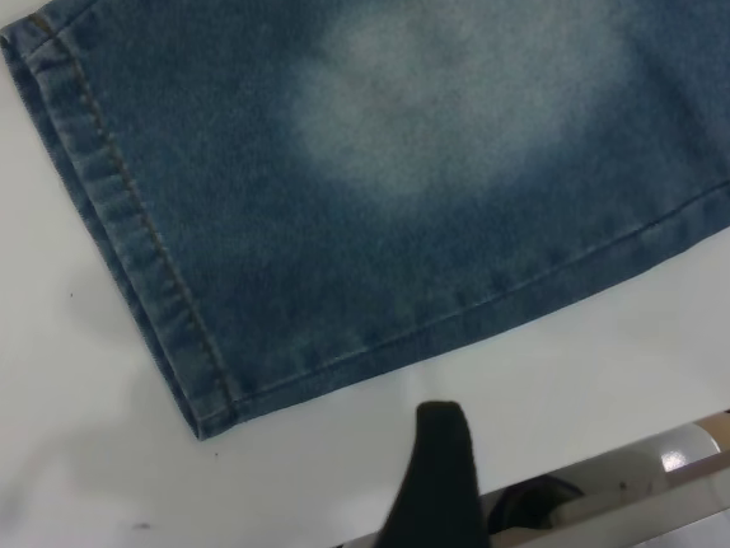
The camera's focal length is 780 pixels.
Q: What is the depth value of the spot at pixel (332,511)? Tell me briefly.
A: Maybe 30.9 cm.
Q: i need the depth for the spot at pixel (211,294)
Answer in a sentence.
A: That's 30.3 cm.
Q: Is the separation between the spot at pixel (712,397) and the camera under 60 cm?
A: Yes
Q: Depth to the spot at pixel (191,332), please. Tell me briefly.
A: 30.1 cm or so.
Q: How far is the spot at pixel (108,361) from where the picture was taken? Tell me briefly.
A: Roughly 29.9 cm.
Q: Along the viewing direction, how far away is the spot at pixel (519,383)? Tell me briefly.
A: Roughly 32.3 cm from the viewpoint.
